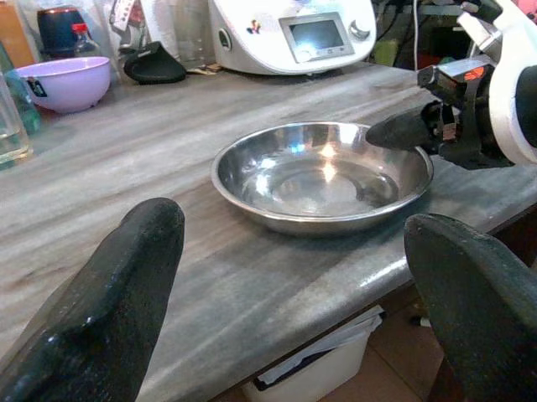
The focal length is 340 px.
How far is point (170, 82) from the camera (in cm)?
60.1
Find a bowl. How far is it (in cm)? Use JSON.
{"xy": [323, 176], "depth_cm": 27.7}
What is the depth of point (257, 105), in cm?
46.1
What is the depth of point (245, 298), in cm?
18.0
